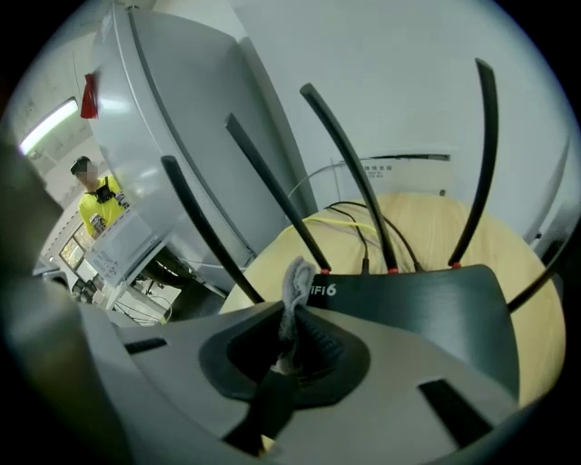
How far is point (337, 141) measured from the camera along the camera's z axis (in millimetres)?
82

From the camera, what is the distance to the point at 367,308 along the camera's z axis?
111 mm

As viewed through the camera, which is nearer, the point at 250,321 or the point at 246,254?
the point at 250,321

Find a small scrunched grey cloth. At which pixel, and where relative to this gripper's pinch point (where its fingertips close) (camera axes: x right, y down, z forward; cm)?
[296, 277], offset (1.4, -1.1, 1.3)

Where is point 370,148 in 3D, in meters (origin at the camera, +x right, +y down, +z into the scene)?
(0.209, -0.210, 0.291)

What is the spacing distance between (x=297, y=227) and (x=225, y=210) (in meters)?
0.230

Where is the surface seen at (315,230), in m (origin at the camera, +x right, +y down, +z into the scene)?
(0.058, -0.001, 0.297)

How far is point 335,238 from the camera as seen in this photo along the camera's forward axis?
25.8 centimetres

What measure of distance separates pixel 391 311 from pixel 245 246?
0.329m

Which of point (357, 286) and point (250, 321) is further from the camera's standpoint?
point (357, 286)

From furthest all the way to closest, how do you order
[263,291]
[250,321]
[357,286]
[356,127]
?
[356,127]
[263,291]
[357,286]
[250,321]

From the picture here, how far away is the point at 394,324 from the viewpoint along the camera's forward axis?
0.089 metres

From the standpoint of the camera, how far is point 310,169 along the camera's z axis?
16.50 inches

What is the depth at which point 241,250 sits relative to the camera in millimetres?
334

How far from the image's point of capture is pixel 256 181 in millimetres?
414

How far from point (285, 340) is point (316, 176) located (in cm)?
43.5

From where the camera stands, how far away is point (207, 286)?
641 millimetres

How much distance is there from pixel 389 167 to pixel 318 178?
0.709 feet
